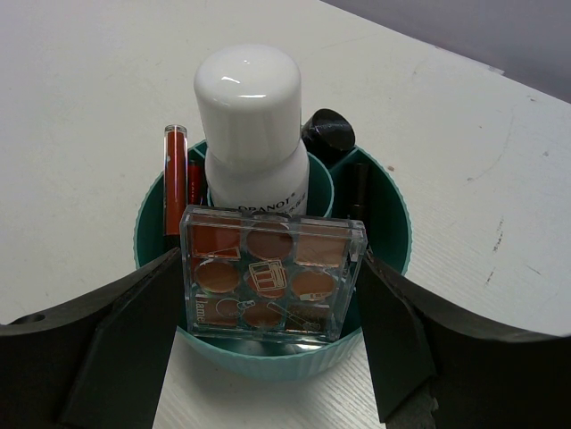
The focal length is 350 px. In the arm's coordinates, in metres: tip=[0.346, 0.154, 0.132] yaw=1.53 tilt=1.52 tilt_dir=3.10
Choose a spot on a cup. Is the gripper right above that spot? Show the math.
Cup: pixel (385, 223)
Where the gripper would land: (270, 258)
Error right in the image ≈ 0.067 m
Error up in the image ≈ 0.049 m
Image right, in the arm's axes = (cos(yaw), sin(yaw)) = (cos(1.53), sin(1.53)) = (0.041, 0.999)
Image up, in the arm's axes = (-sin(yaw), cos(yaw)) = (-0.999, 0.041)
Move = error right × image right + error up × image up = 0.067 × (0.041, 0.999) + 0.049 × (-0.999, 0.041) = (-0.046, 0.069) m
Target = tip + move = (0.346, 0.154) + (-0.046, 0.069) = (0.300, 0.223) m
Distance to move = √((-0.046)² + 0.069²) = 0.083 m
Lined up (within 0.02 m)? 0.083 ≥ 0.02, so no
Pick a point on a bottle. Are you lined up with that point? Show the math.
Bottle: pixel (250, 125)
Where the gripper would land: (270, 258)
Error right in the image ≈ -0.006 m
Error up in the image ≈ 0.017 m
Image right, in the arm's axes = (cos(yaw), sin(yaw)) = (cos(1.53), sin(1.53)) = (0.041, 0.999)
Image up, in the arm's axes = (-sin(yaw), cos(yaw)) = (-0.999, 0.041)
Move = error right × image right + error up × image up = -0.006 × (0.041, 0.999) + 0.017 × (-0.999, 0.041) = (-0.017, -0.005) m
Target = tip + move = (0.346, 0.154) + (-0.017, -0.005) = (0.329, 0.149) m
Distance to move = √((-0.017)² + (-0.005)²) = 0.018 m
Lined up (within 0.02 m)? 0.018 < 0.02, so yes
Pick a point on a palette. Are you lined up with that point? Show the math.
Palette: pixel (268, 277)
Where the gripper would land: (270, 258)
Error right in the image ≈ -0.001 m
Error up in the image ≈ -0.010 m
Image right, in the arm's axes = (cos(yaw), sin(yaw)) = (cos(1.53), sin(1.53)) = (0.041, 0.999)
Image up, in the arm's axes = (-sin(yaw), cos(yaw)) = (-0.999, 0.041)
Move = error right × image right + error up × image up = -0.001 × (0.041, 0.999) + (-0.010) × (-0.999, 0.041) = (0.010, -0.001) m
Target = tip + move = (0.346, 0.154) + (0.010, -0.001) = (0.356, 0.153) m
Distance to move = √(0.010² + (-0.001)²) = 0.010 m
Lined up (within 0.02 m)? 0.010 < 0.02, so yes
